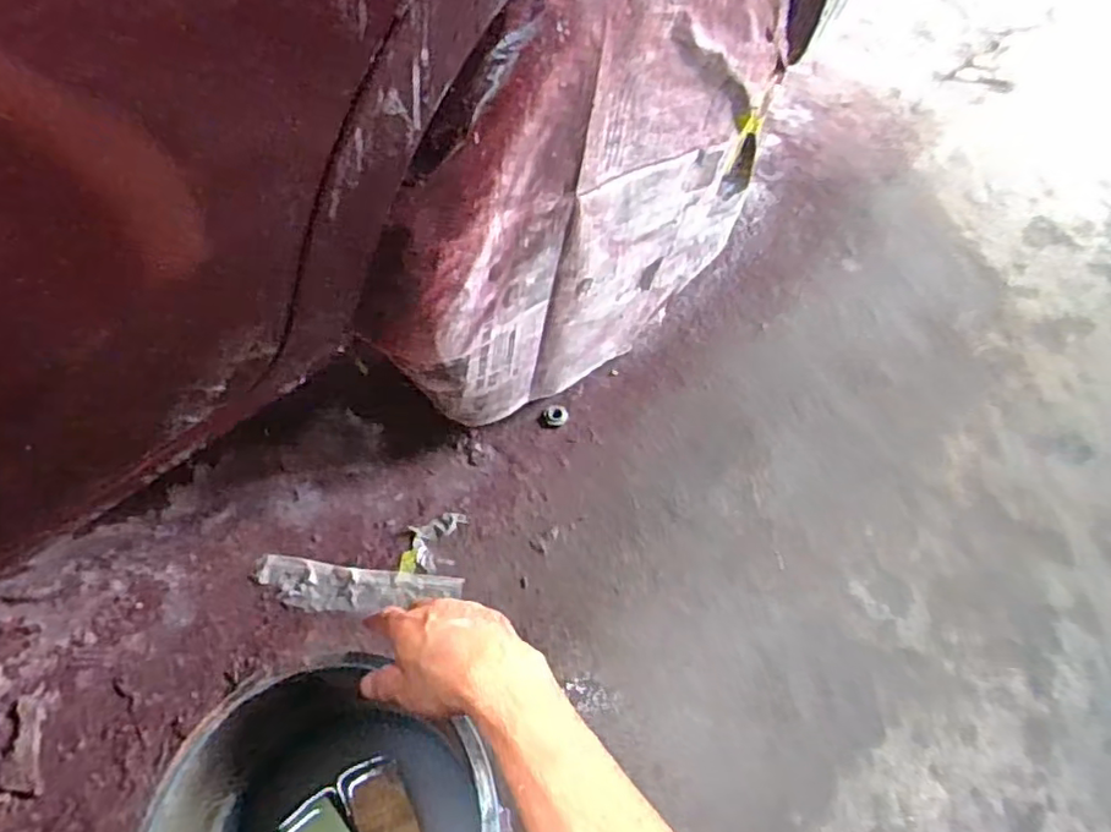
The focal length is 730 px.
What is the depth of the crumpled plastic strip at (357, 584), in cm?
90.0
